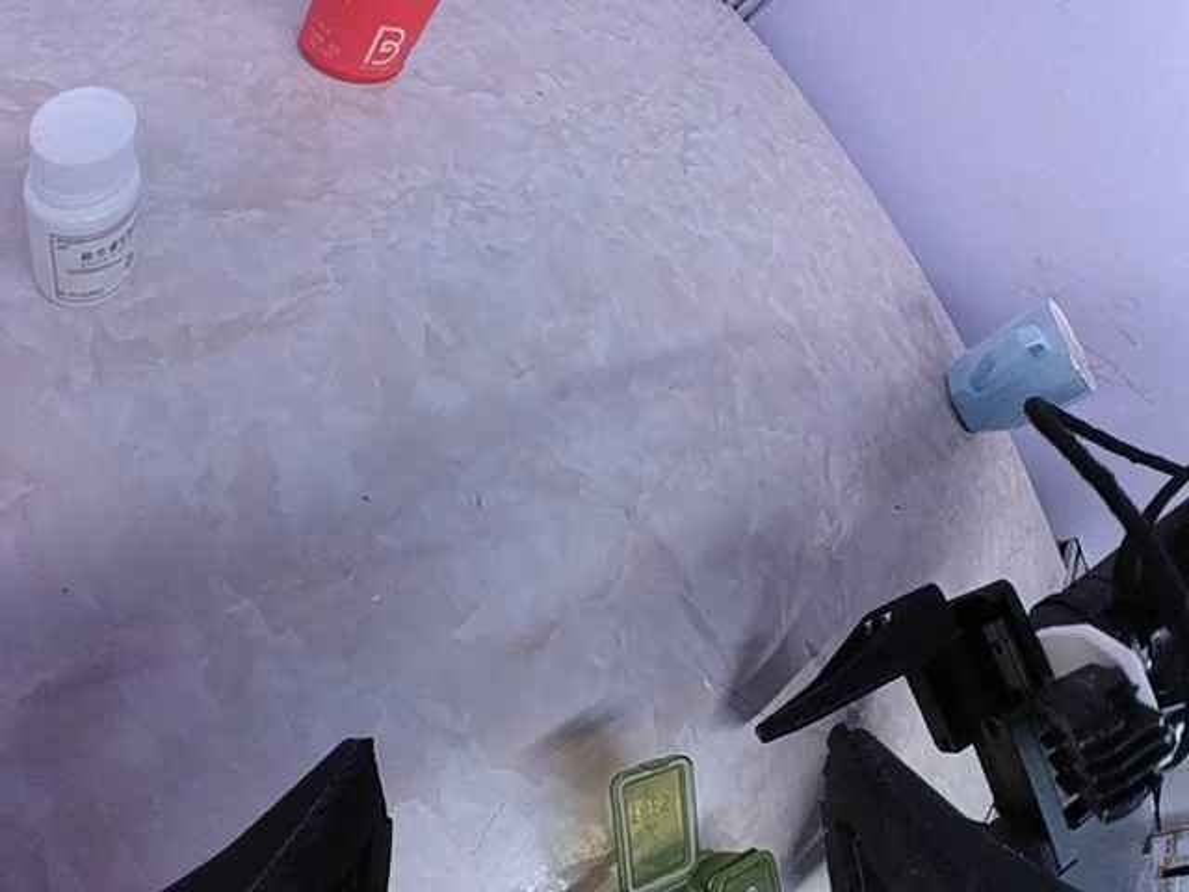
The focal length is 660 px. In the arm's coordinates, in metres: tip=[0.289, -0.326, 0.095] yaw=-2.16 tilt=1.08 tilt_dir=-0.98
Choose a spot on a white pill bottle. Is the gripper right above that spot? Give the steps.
White pill bottle: at (84, 171)
Going straight down, the gripper lands at: (416, 768)
Gap right in the image ≈ -0.119 m
Gap up in the image ≈ 0.110 m
Image right, in the arm's axes = (cos(yaw), sin(yaw)) = (cos(-2.16), sin(-2.16)) = (-0.556, -0.831)
Image up, in the arm's axes = (-sin(yaw), cos(yaw)) = (0.831, -0.556)
Move = gap right * image right + gap up * image up = -0.119 * (-0.556, -0.831) + 0.110 * (0.831, -0.556) = (0.158, 0.038) m
Goal = tip + move = (0.289, -0.326) + (0.158, 0.038) = (0.447, -0.288) m
Distance to move = sqrt(0.158^2 + 0.038^2) = 0.163 m
Lined up (within 0.02 m)? 0.163 >= 0.02, so no
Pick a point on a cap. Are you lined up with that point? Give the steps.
Cap: at (84, 131)
Going straight down, the gripper lands at: (416, 768)
Gap right in the image ≈ -0.125 m
Gap up in the image ≈ 0.119 m
Image right, in the arm's axes = (cos(yaw), sin(yaw)) = (cos(-2.16), sin(-2.16)) = (-0.556, -0.831)
Image up, in the arm's axes = (-sin(yaw), cos(yaw)) = (0.831, -0.556)
Move = gap right * image right + gap up * image up = -0.125 * (-0.556, -0.831) + 0.119 * (0.831, -0.556) = (0.168, 0.038) m
Goal = tip + move = (0.289, -0.326) + (0.168, 0.038) = (0.457, -0.288) m
Distance to move = sqrt(0.168^2 + 0.038^2) = 0.172 m
Lined up (within 0.02 m)? 0.172 >= 0.02, so no
